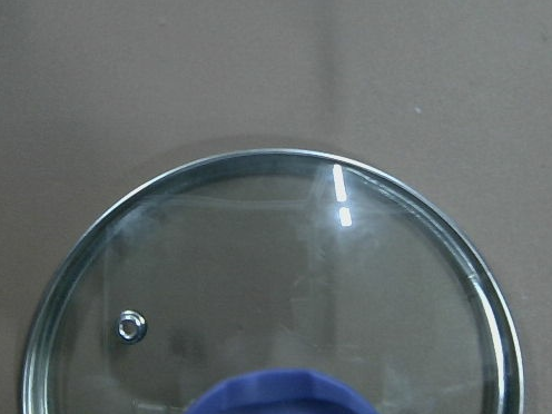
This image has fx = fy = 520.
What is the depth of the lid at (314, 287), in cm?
18.7
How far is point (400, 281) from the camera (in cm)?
18.7
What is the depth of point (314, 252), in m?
0.186
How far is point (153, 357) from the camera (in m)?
0.185
